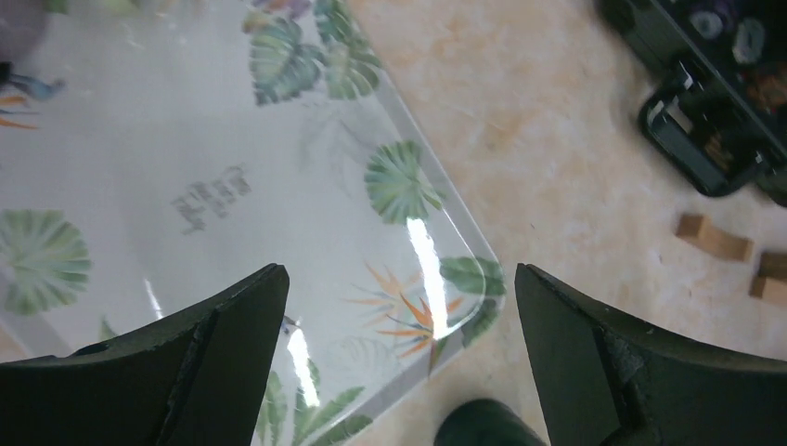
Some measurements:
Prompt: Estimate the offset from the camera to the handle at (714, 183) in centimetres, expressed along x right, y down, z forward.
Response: (30.6, -3.9, 38.6)

